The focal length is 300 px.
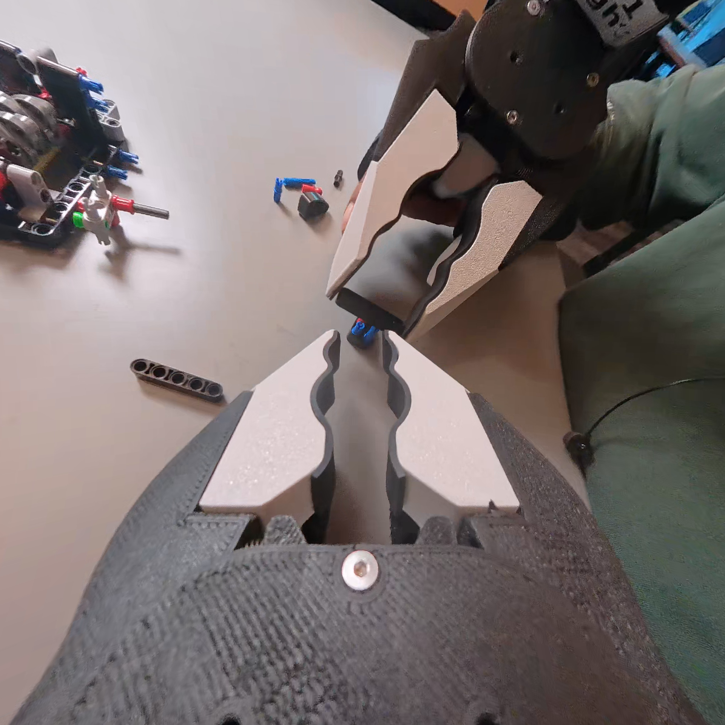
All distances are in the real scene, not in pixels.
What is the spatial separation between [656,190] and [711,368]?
0.214 metres

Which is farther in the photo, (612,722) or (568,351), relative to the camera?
(568,351)

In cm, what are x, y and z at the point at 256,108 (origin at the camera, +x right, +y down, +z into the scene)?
(-8.6, -20.8, 24.8)

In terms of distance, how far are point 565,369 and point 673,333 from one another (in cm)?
6.9

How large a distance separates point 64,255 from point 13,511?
4.54 inches

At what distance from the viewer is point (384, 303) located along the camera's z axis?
0.213 meters

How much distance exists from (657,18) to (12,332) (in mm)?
282

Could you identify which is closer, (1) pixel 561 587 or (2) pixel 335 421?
(1) pixel 561 587

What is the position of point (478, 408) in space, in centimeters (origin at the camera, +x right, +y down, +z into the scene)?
(3.4, 1.4, 9.0)

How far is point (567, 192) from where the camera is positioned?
6.04 inches

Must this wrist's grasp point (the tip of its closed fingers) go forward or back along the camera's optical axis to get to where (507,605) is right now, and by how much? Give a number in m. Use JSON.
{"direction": "back", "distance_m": 0.106}

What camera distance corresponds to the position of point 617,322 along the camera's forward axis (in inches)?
9.07

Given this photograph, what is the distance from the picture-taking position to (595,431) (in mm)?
214

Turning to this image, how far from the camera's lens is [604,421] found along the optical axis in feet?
0.693

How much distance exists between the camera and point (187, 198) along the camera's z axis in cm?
18.9

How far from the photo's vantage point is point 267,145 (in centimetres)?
23.5

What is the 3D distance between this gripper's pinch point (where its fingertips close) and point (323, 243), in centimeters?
9.7

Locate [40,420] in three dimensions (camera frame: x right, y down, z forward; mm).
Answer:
(-128, 23, 121)

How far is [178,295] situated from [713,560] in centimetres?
30.7

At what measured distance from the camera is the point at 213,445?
77 mm

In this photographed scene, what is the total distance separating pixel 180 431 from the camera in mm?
137

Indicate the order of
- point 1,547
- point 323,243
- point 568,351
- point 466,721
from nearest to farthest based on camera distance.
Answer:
point 466,721, point 1,547, point 323,243, point 568,351

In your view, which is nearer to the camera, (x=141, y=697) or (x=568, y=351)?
(x=141, y=697)

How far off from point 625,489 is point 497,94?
23.1cm

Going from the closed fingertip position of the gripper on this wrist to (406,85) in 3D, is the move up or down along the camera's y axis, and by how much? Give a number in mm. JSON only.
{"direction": "up", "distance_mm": 107}

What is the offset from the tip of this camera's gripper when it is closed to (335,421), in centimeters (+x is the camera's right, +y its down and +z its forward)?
(-1.4, 4.7, 1.2)

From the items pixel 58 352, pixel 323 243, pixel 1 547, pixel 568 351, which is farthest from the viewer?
pixel 568 351
